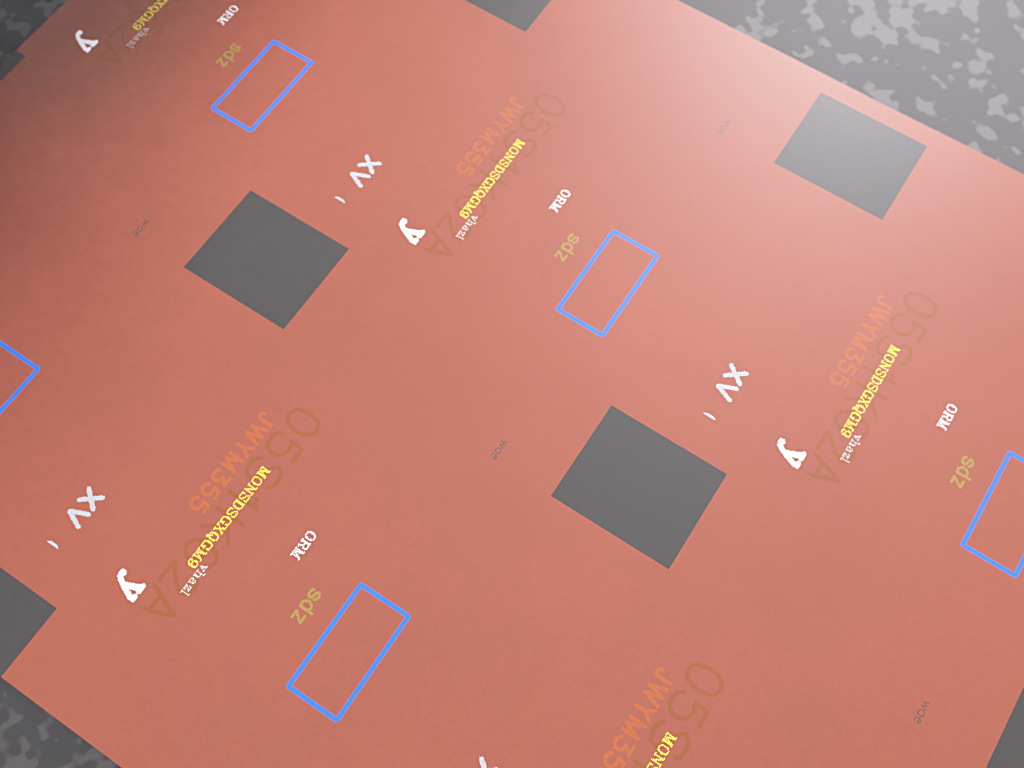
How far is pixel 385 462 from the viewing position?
18.9cm

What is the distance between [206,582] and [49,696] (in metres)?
0.03

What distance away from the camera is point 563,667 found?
17.6 centimetres

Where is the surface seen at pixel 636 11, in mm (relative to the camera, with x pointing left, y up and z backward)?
(-24, 72, -225)

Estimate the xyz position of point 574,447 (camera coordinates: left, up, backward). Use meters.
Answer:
(-0.010, -0.010, -0.190)

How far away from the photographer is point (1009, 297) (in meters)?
0.20

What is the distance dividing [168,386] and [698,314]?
91mm

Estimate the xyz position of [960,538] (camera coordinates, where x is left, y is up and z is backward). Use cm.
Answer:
(-7.1, -2.5, -18.4)

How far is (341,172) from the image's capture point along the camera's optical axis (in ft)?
0.69

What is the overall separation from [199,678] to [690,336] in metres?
0.10

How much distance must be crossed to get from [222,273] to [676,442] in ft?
0.27

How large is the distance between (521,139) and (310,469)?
0.07m

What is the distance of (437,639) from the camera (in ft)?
0.58

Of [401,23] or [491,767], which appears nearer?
[491,767]

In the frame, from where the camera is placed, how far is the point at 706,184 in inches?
8.27

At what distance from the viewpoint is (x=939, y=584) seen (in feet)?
0.60

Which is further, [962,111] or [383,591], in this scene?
[962,111]

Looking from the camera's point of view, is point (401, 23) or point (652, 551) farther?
point (401, 23)

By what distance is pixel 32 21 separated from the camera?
0.813ft

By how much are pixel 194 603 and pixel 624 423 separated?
0.07 metres

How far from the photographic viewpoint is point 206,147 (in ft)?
0.70
